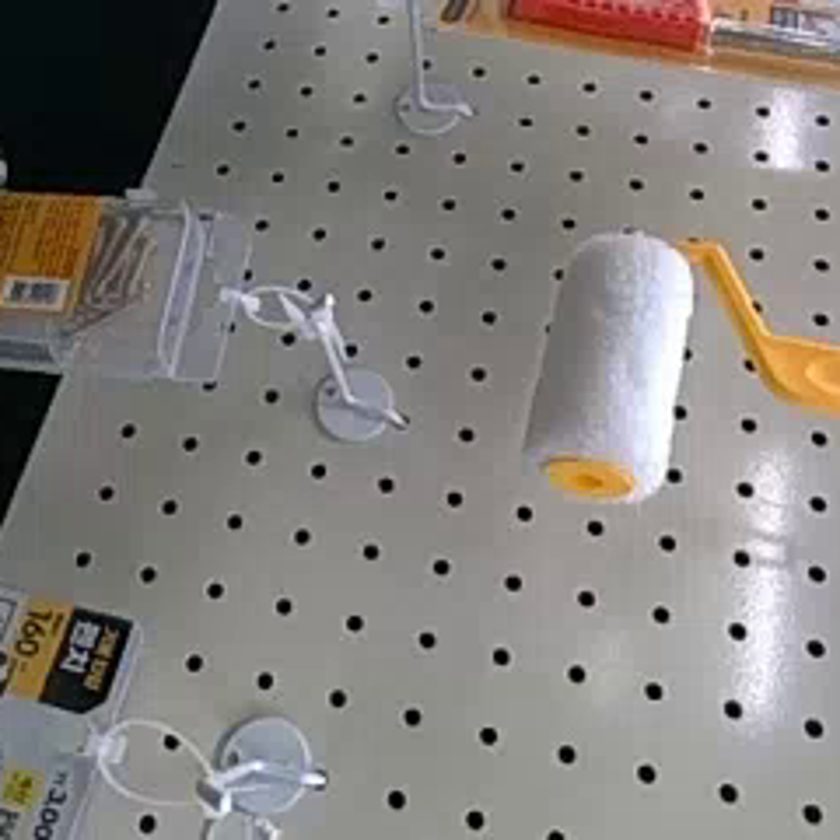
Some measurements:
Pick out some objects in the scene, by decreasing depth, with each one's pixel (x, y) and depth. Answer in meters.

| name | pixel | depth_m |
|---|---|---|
| white pegboard hook | [435, 110] | 0.388 |
| white paint roller | [600, 418] | 0.214 |

